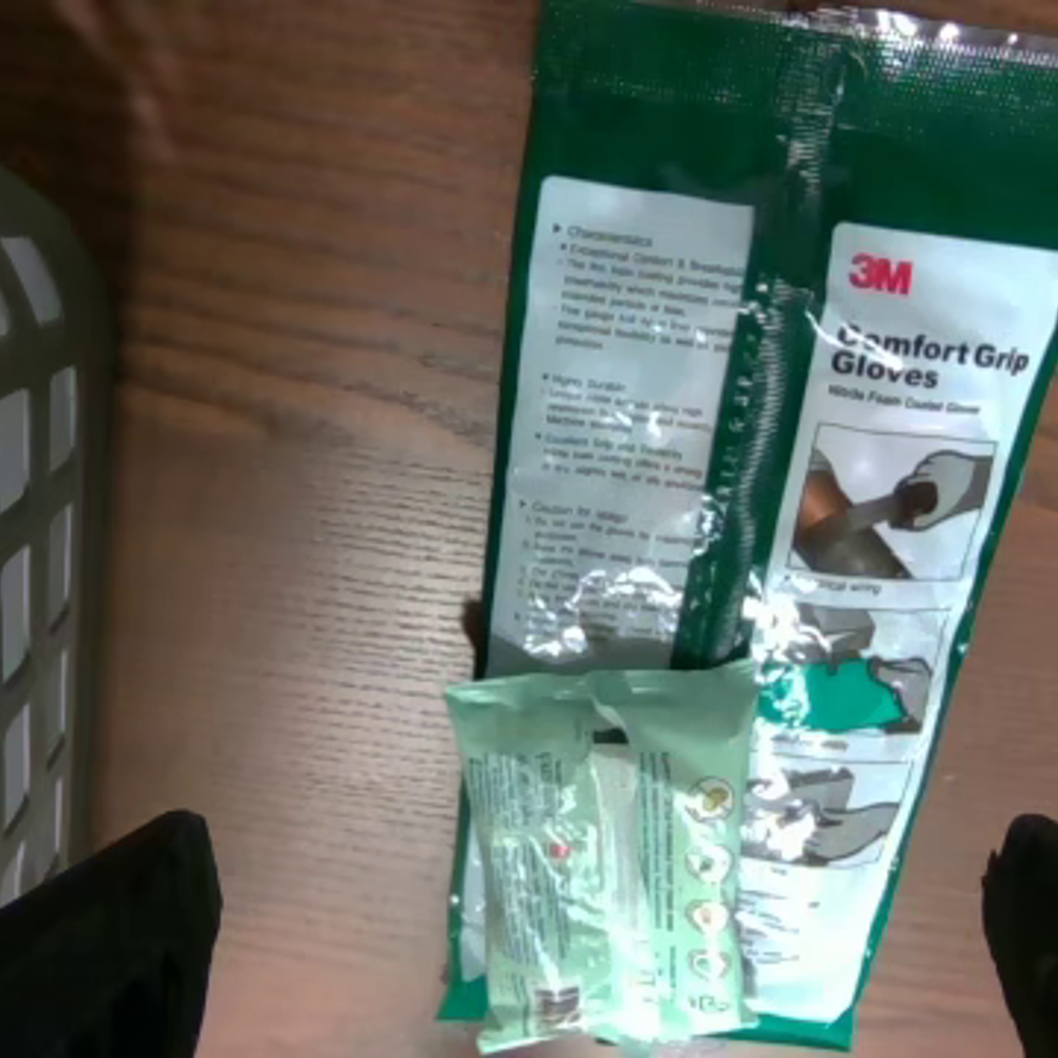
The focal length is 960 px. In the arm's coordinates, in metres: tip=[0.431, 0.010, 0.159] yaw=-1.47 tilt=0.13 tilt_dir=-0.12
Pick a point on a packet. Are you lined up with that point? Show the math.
Packet: pixel (603, 750)
Spot straight below the gripper: (573, 462)
Offset right in the picture ≈ 0.009 m
Offset up in the picture ≈ -0.072 m
Picture right, in the arm's axes = (cos(yaw), sin(yaw)) = (cos(-1.47), sin(-1.47)) = (0.101, -0.995)
Picture up, in the arm's axes = (-sin(yaw), cos(yaw)) = (0.995, 0.101)
Move = offset right · picture right + offset up · picture up = 0.009 · (0.101, -0.995) + (-0.072) · (0.995, 0.101) = (-0.071, -0.016) m
New position = tip + move = (0.431, 0.010) + (-0.071, -0.016) = (0.360, -0.006) m
Length of the move = √((-0.071)² + (-0.016)²) = 0.073 m
Lined up (within 0.02 m)? 0.073 ≥ 0.02, so no
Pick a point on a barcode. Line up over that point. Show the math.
Barcode: pixel (559, 1000)
Spot straight below the gripper: (573, 462)
Offset right in the picture ≈ -0.004 m
Offset up in the picture ≈ -0.156 m
Picture right, in the arm's axes = (cos(yaw), sin(yaw)) = (cos(-1.47), sin(-1.47)) = (0.101, -0.995)
Picture up, in the arm's axes = (-sin(yaw), cos(yaw)) = (0.995, 0.101)
Move = offset right · picture right + offset up · picture up = -0.004 · (0.101, -0.995) + (-0.156) · (0.995, 0.101) = (-0.156, -0.012) m
New position = tip + move = (0.431, 0.010) + (-0.156, -0.012) = (0.275, -0.002) m
Length of the move = √((-0.156)² + (-0.012)²) = 0.156 m
Lined up before the move (within 0.02 m)? 0.156 ≥ 0.02, so no
